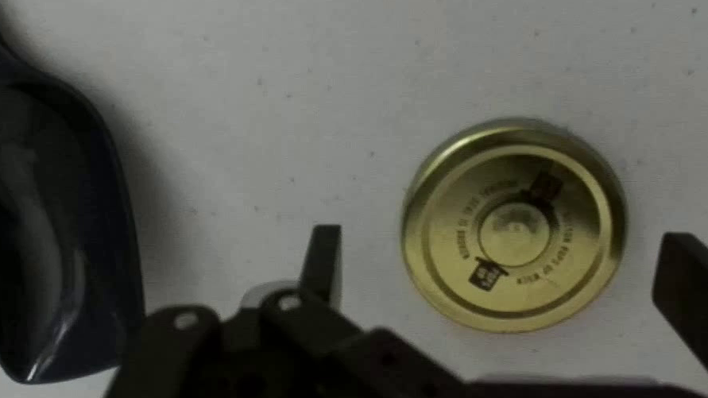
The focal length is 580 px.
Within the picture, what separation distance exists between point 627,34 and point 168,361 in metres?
0.138

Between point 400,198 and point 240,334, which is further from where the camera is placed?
point 400,198

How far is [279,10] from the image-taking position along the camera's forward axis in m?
0.159

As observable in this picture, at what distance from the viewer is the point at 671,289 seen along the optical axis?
148mm

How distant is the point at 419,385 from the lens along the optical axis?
86mm

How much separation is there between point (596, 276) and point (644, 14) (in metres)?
0.074

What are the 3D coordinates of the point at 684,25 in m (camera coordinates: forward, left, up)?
(0.151, -0.089, 0.047)

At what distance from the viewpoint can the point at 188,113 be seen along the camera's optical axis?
0.171m

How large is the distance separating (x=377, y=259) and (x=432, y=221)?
0.081 feet

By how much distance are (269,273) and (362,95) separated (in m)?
0.064

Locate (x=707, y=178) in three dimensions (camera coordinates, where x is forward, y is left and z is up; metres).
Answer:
(0.164, -0.104, 0.006)

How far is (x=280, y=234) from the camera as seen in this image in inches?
7.15

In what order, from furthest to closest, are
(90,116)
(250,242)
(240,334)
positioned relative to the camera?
(250,242) → (90,116) → (240,334)

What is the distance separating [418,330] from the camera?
0.189 m

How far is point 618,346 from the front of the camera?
18.5cm

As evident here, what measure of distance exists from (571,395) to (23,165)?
142 mm

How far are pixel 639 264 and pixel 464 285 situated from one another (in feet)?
0.182

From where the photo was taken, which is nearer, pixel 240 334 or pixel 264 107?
pixel 240 334

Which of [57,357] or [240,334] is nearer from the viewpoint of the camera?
[240,334]

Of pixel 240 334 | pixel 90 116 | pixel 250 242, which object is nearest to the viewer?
pixel 240 334

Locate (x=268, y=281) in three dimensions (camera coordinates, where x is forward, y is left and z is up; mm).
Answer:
(187, 27, -26)

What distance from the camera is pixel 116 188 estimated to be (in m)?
0.162

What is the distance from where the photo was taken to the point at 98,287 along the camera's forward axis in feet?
0.540
